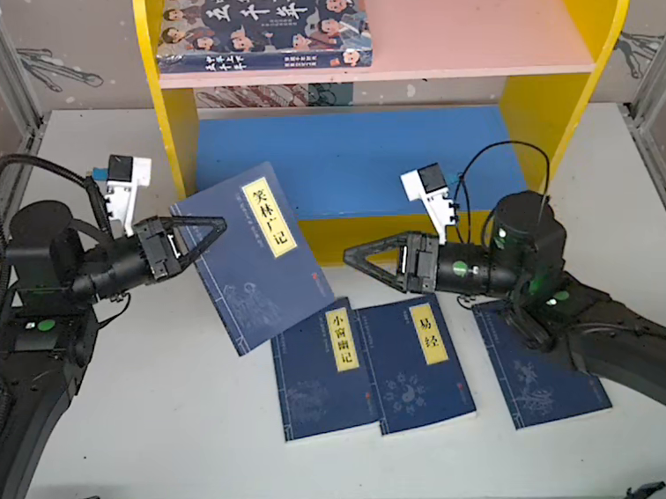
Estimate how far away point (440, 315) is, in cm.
94.0
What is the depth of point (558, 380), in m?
0.88
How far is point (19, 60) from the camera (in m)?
1.17
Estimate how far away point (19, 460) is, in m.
0.56
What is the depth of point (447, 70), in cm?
71.5
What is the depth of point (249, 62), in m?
0.69
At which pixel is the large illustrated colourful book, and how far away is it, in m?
(235, 17), 0.729 m
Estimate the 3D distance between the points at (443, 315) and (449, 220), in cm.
27.4
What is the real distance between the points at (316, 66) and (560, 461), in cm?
60.3
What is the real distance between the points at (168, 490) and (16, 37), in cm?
79.4
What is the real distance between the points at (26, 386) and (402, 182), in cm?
42.8
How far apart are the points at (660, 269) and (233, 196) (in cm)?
70.3
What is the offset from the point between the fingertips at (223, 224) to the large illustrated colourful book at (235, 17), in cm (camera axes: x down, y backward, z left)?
-23.7, 0.8, -1.5
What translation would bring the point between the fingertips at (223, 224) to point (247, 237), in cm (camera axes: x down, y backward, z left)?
1.5, -0.8, -2.7
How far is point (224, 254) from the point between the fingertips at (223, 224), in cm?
3.5
